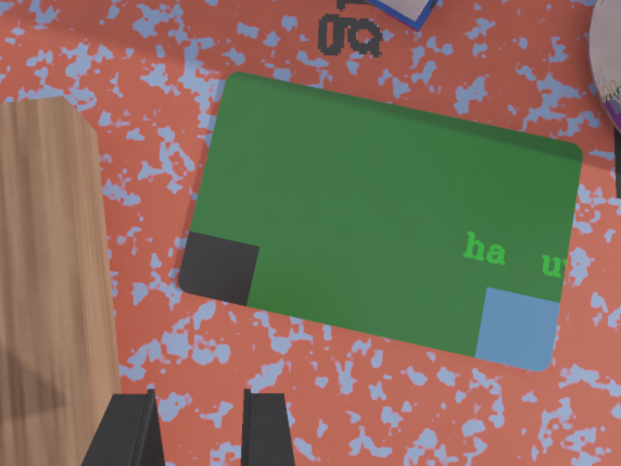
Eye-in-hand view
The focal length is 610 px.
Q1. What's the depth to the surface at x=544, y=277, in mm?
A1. approx. 143 mm

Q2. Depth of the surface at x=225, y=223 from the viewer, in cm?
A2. approx. 13.9 cm

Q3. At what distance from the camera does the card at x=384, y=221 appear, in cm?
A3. approx. 14.2 cm

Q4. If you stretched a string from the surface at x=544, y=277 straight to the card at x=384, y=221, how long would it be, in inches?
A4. approx. 1.5 in

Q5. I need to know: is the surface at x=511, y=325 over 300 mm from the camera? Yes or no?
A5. no

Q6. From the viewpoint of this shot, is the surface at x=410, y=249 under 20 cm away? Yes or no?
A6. yes

